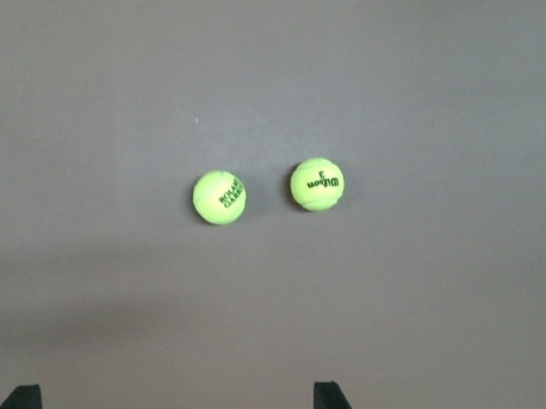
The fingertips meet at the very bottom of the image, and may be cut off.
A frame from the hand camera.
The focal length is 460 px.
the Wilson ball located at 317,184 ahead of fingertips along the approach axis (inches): 16
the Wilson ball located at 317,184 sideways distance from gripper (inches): right 6
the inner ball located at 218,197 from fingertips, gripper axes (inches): right 1 / up 2 / forward 16
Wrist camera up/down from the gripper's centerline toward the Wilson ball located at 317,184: up
